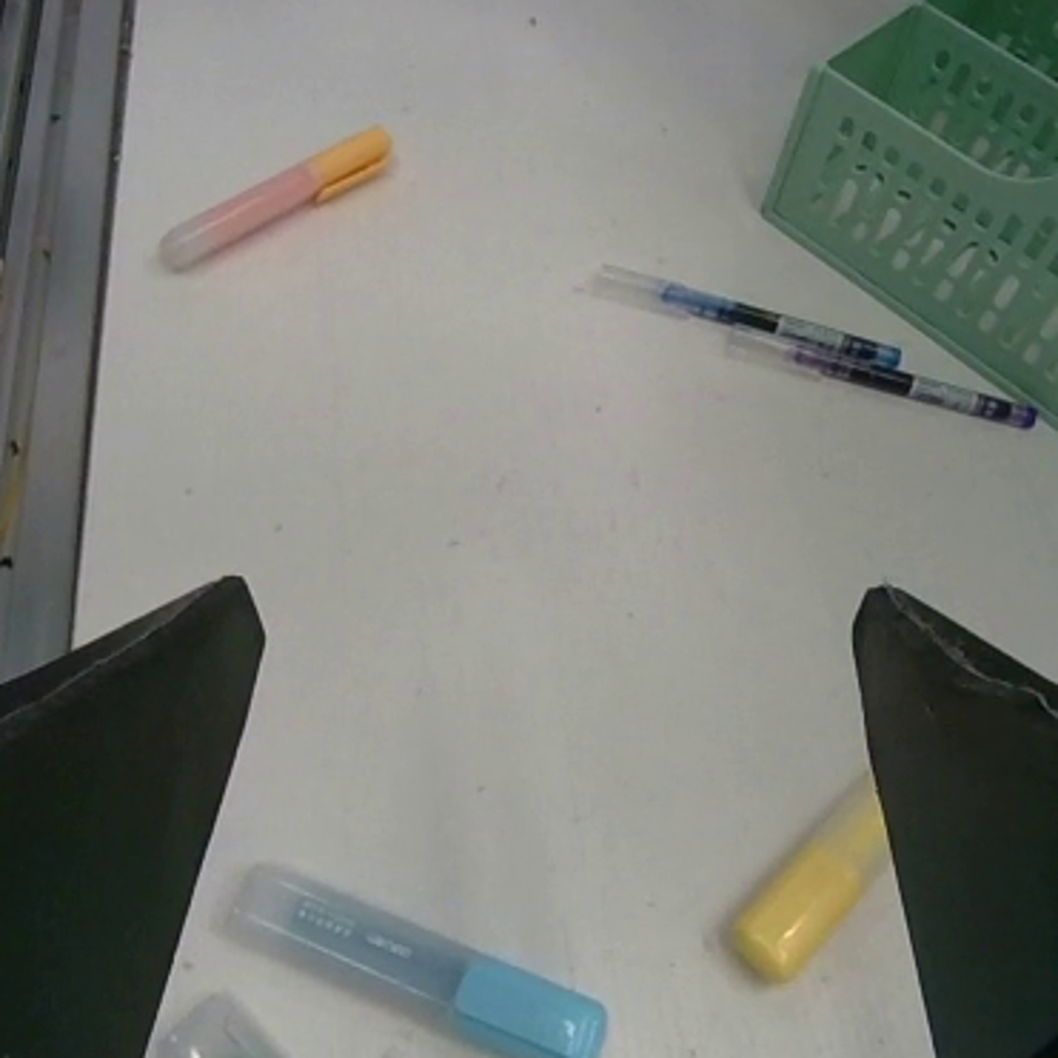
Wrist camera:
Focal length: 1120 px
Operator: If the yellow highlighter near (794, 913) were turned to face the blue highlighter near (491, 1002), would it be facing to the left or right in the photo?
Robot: left
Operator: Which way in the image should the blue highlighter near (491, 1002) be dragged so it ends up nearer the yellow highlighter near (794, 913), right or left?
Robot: right
